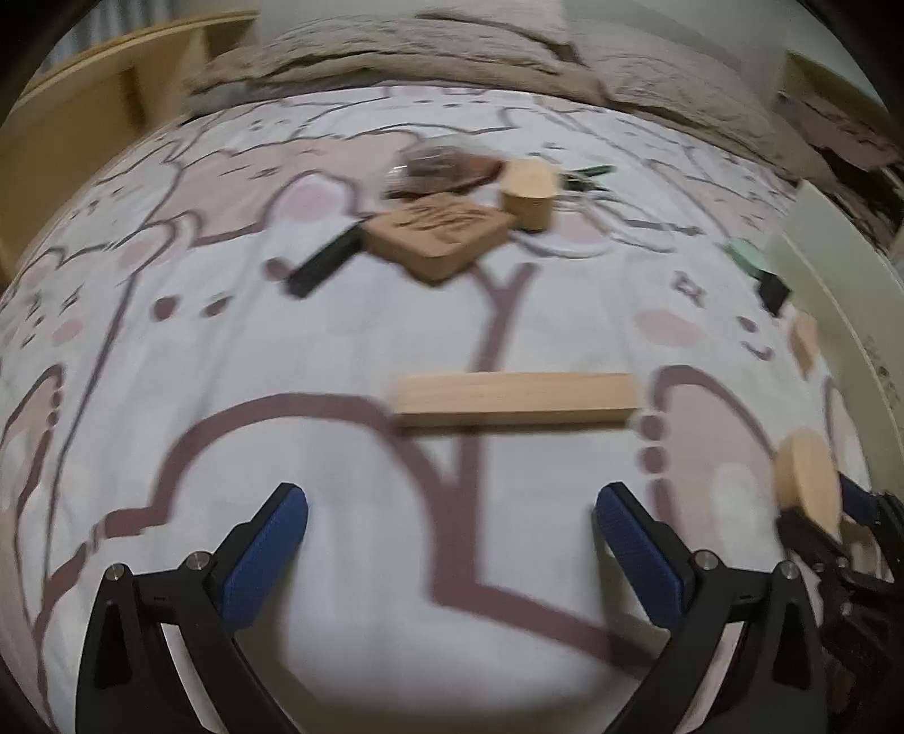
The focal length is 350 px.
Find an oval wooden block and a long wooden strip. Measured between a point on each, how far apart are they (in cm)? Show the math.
Oval wooden block: pixel (529, 184), depth ≈ 20.0 cm
Long wooden strip: pixel (431, 398), depth ≈ 12.7 cm
Offset across the image ≈ 15.2 cm
Depth offset = 20.0 - 12.7 = 7.3 cm
Straight-line distance = √(offset across the image² + depth offset²) = √(15.2² + 7.3²) = 16.9 cm
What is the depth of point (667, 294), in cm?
18.0
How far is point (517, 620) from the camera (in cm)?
9.1
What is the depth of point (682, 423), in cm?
13.2
